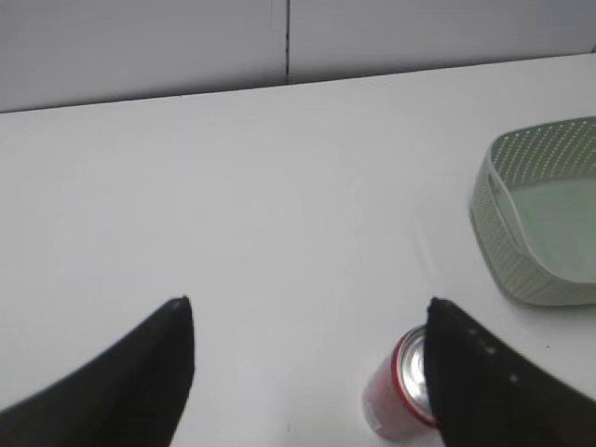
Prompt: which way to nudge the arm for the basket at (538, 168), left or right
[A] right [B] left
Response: [A] right

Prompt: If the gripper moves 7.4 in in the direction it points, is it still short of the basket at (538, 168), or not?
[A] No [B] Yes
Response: [B] Yes

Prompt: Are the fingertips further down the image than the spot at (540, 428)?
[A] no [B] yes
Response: [A] no

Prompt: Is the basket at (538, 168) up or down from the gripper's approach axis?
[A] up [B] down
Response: [B] down

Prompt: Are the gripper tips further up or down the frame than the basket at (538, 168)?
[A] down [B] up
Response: [A] down

